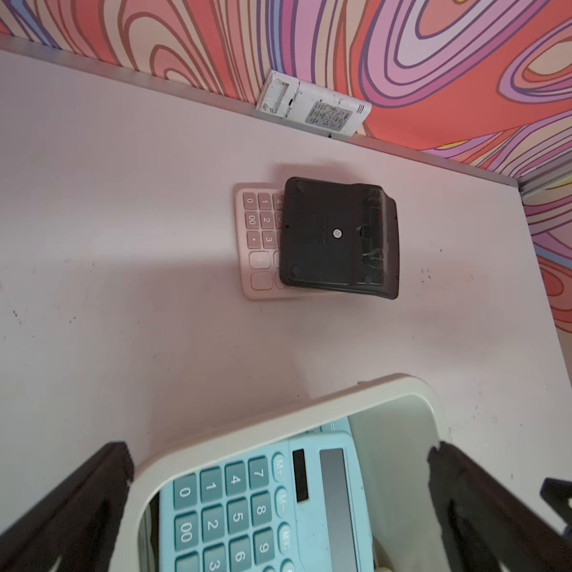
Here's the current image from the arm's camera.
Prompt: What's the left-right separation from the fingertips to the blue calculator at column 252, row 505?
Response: 1.6 centimetres left

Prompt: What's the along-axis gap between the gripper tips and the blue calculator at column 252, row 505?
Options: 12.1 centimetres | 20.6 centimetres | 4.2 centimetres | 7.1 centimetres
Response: 7.1 centimetres

